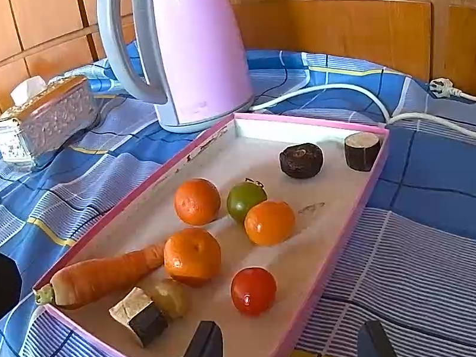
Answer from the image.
How wide is the red tomato at (254, 291), so I know how far to open the claw in centimeters? Round it. Reply in plain English. Answer: It's about 3 cm across.
What's the straight distance from the dark round fruit at (301, 160) over to the pink-rimmed tray at (345, 233) in centimeters? Round it. Reply in plain English. Answer: Around 11 cm.
Tell which is farther away: the silver tissue box at (47, 120) or the dark round fruit at (301, 160). Reply in plain English. Answer: The silver tissue box is more distant.
What's the length of the vector from the pink kettle at (184, 43) to the green fruit at (245, 200) in centimeters? Round it. Reply in plain English. Answer: They're about 25 cm apart.
How far from the carrot at (107, 278) is the silver tissue box at (47, 120) in centimeters? Round it. Reply in plain English. Answer: My estimate is 40 cm.
